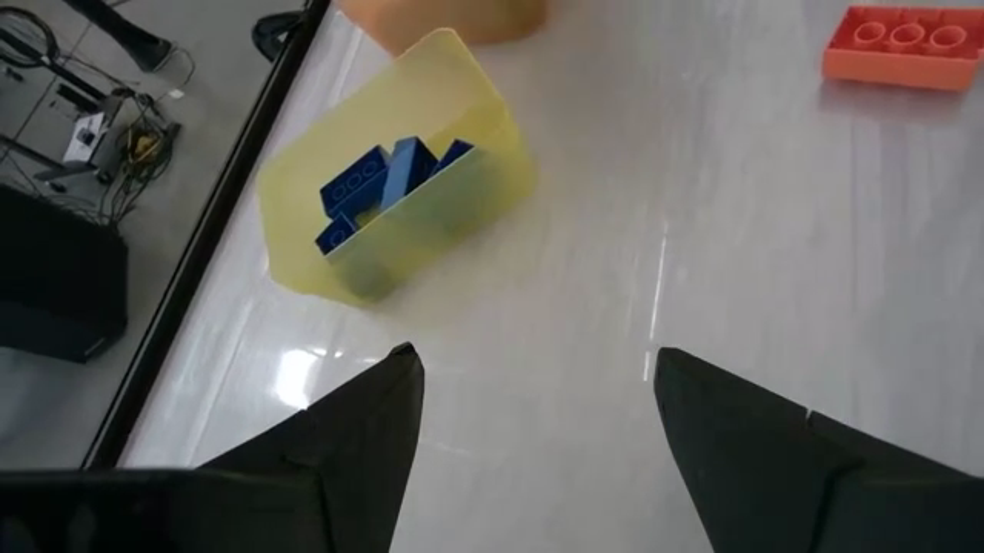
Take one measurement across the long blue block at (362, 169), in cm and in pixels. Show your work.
Physical size ≈ 6.7 cm
Edge pixels: (323, 206), (384, 150)
Size in the image = √((384 − 323)² + (206 − 150)²) = 83 px
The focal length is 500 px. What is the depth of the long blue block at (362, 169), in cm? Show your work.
Distance from the camera = focal length × physical size / size in the image = 500 × 6.7 / 83 = 40.4 cm
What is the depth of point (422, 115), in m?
0.40
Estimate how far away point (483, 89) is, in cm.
37.5
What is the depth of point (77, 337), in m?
2.21
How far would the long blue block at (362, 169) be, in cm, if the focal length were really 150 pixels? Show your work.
Distance from the camera = focal length × physical size / size in the image = 150 × 6.7 / 83 = 12.1 cm
